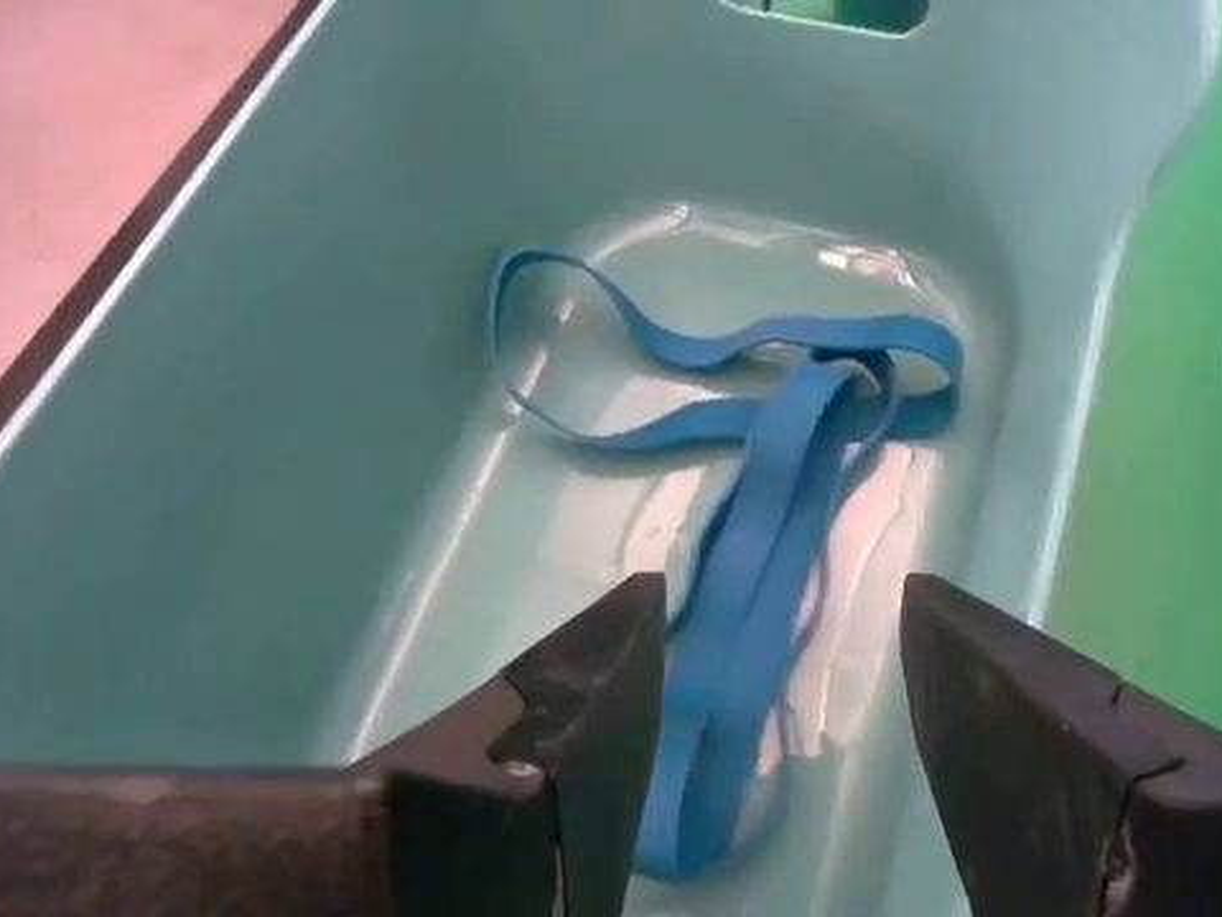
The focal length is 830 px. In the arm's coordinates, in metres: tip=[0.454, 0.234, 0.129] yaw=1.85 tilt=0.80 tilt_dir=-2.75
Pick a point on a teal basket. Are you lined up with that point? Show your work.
Teal basket: pixel (276, 434)
Where the gripper would land if lowered vertically: (804, 735)
Error right in the picture ≈ -0.121 m
Error up in the picture ≈ 0.060 m
Picture right, in the arm's axes = (cos(yaw), sin(yaw)) = (cos(1.85), sin(1.85)) = (-0.276, 0.961)
Picture up, in the arm's axes = (-sin(yaw), cos(yaw)) = (-0.961, -0.276)
Move = error right × picture right + error up × picture up = -0.121 × (-0.276, 0.961) + 0.060 × (-0.961, -0.276) = (-0.024, -0.133) m
New position = tip + move = (0.454, 0.234) + (-0.024, -0.133) = (0.430, 0.101) m
Distance to move = √((-0.024)² + (-0.133)²) = 0.135 m
Lined up (within 0.02 m)? 0.135 ≥ 0.02, so no
